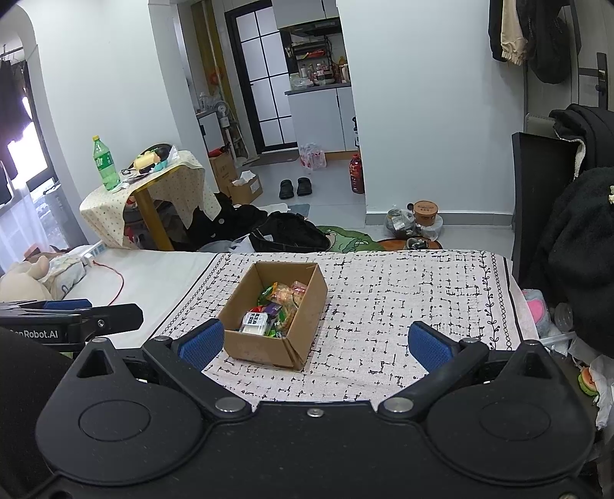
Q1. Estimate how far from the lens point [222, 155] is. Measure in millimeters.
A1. 2082 mm

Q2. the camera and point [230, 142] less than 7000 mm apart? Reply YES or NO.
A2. YES

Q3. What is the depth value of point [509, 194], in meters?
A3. 1.358 m

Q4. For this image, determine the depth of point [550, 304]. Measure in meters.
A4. 0.448 m

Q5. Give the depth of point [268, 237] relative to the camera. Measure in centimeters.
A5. 137.1 cm

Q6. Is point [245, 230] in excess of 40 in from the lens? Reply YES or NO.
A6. YES

